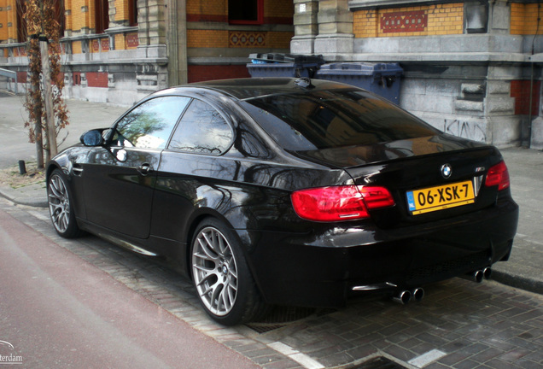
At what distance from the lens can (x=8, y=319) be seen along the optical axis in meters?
4.65

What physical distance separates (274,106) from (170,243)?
1264 mm

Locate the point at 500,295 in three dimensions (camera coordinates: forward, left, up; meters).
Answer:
(5.04, -1.73, -0.84)

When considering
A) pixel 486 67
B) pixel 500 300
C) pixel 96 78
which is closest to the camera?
pixel 500 300

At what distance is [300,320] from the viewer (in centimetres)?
457

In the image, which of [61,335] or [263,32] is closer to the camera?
[61,335]

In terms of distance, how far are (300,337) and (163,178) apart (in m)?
1.58

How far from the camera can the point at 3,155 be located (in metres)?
13.0

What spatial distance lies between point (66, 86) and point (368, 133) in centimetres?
2697

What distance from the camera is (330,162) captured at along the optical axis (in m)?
3.92

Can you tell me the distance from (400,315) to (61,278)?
283cm

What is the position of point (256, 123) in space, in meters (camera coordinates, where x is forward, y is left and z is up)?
(4.45, 0.10, 0.41)

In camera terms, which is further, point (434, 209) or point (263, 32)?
point (263, 32)

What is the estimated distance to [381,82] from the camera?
1230 centimetres

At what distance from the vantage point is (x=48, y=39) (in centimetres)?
1066

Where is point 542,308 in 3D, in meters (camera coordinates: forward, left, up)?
(4.73, -1.93, -0.88)

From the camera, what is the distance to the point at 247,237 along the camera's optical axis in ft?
13.5

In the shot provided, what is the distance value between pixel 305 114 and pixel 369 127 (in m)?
0.46

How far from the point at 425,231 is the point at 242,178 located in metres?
1.17

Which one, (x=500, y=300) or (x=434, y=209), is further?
(x=500, y=300)

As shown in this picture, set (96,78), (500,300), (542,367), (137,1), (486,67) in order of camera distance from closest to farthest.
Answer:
(542,367)
(500,300)
(486,67)
(137,1)
(96,78)

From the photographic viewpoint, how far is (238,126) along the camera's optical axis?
4531 mm

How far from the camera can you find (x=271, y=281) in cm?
403
